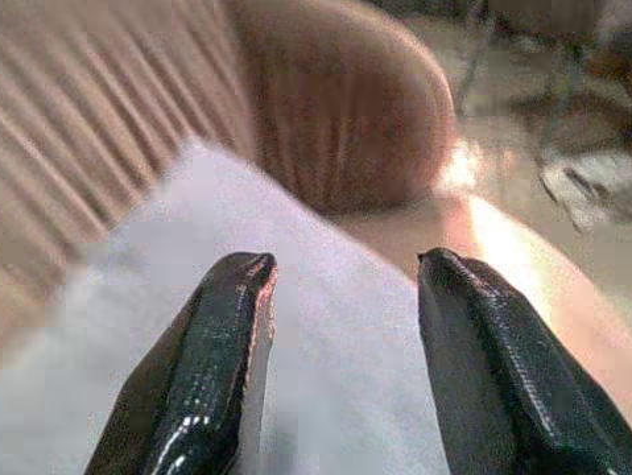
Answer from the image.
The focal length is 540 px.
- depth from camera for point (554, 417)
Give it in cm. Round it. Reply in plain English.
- From the lens, point (554, 417) is about 6 cm away.
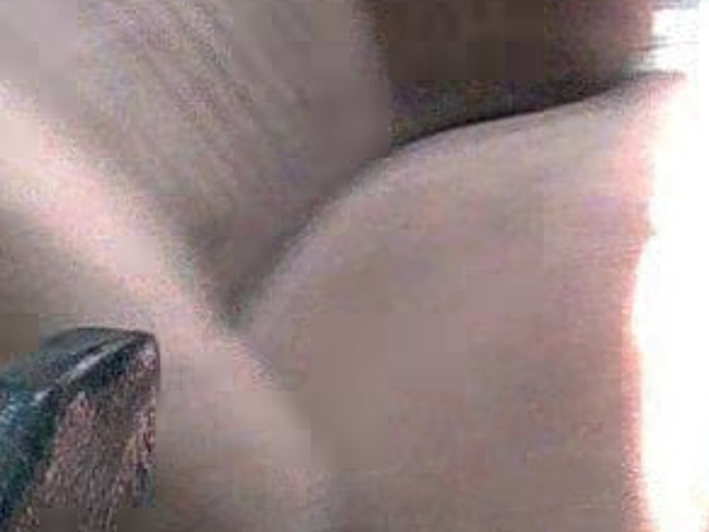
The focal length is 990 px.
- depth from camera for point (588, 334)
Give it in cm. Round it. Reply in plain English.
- From the lens, point (588, 334) is about 63 cm away.
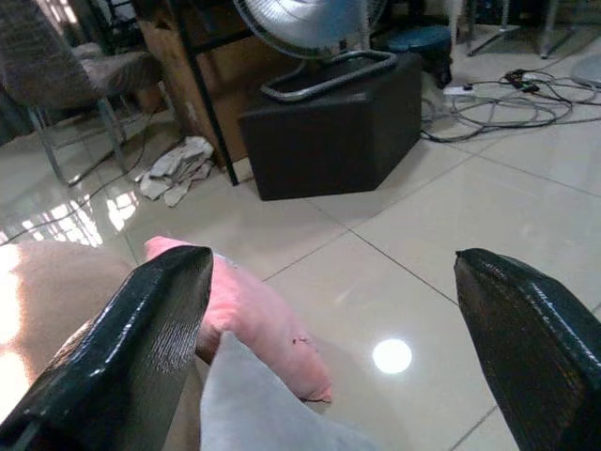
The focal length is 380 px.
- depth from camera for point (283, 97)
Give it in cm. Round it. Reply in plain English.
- From the lens, point (283, 97) is about 104 cm away.
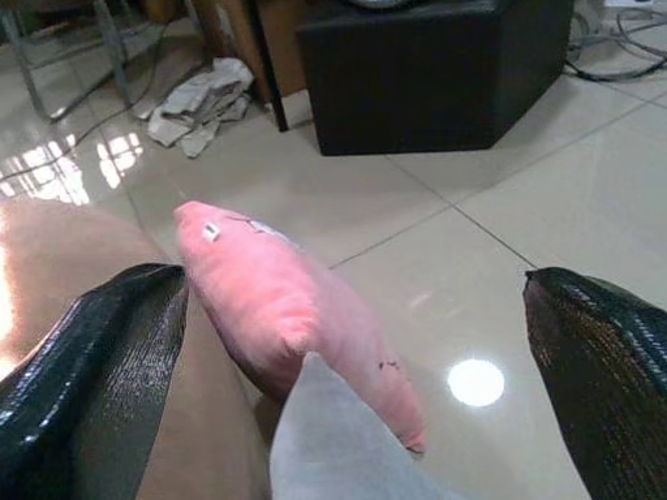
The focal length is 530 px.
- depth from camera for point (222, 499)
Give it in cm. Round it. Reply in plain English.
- From the lens, point (222, 499) is about 33 cm away.
